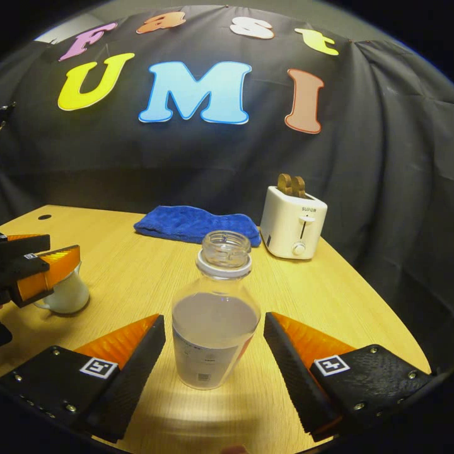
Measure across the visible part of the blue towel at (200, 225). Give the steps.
Actual size ≈ 31.1 cm
Endpoints: (144, 217), (259, 234)
Size in the image = √((259 − 144)² + (234 − 217)²) = 116 px
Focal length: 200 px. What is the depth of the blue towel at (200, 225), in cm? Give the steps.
Distance = focal length × actual size ÷ size in the image = 200 × 31.1 ÷ 116 = 53.6 cm
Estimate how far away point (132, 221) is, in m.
0.57
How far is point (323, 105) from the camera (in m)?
0.47
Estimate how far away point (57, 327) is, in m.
0.19
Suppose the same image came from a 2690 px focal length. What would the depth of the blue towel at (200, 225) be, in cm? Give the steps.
Distance = focal length × actual size ÷ size in the image = 2690 × 31.1 ÷ 116 = 721.2 cm
